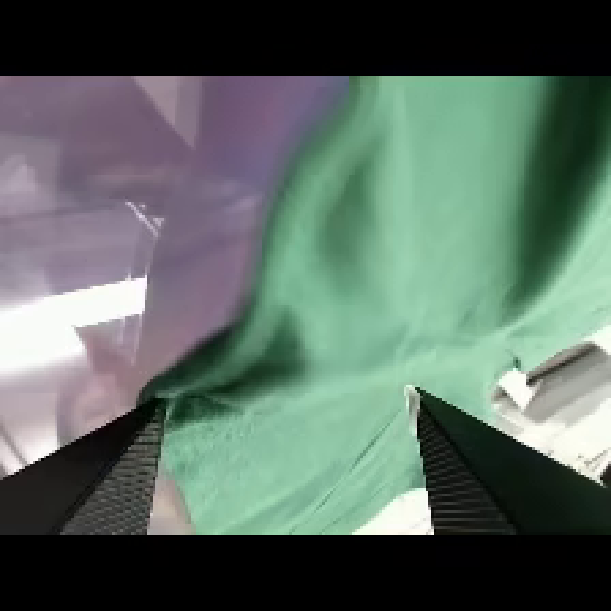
The camera sees the point at (260, 225) at a depth of 19.0 centimeters.
distance from the point at (260, 225) to the point at (601, 465) is roughly 63.1 centimeters
In the real scene, the point at (604, 456) and the point at (145, 99) are separated by 66.1 centimeters, point to point.
The estimated depth of the point at (601, 465) from the camera is 68.9 centimeters.
